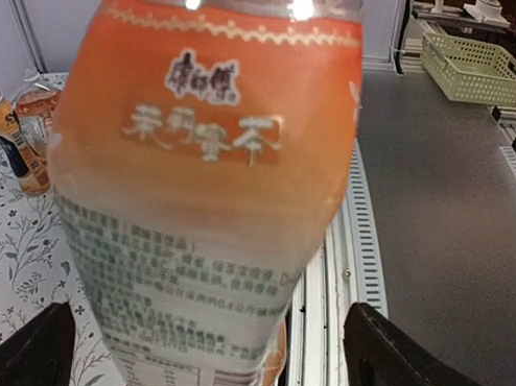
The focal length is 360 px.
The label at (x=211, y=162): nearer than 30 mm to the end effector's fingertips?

No

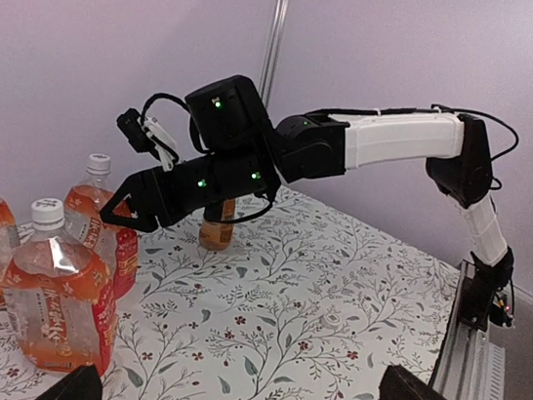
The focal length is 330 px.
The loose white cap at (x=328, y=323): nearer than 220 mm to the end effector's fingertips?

No

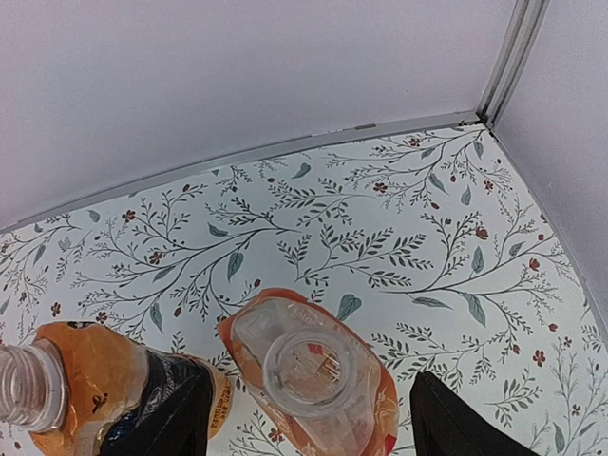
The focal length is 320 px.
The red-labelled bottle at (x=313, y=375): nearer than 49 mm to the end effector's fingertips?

Yes

